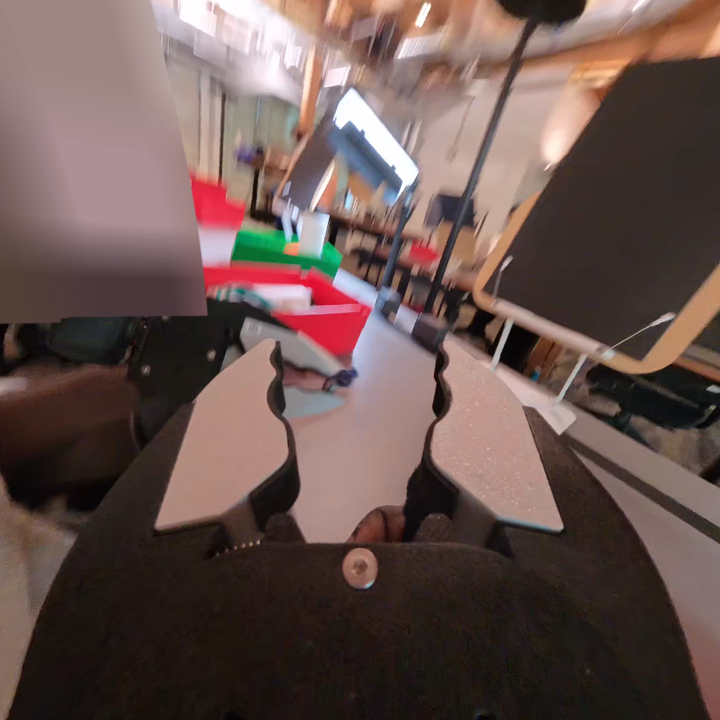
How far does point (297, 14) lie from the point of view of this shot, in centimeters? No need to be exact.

377

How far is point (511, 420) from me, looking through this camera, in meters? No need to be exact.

0.08

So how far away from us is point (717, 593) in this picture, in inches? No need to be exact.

13

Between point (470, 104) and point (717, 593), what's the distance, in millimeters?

6357

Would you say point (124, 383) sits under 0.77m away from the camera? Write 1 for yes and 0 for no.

1

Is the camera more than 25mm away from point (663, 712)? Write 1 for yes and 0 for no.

1

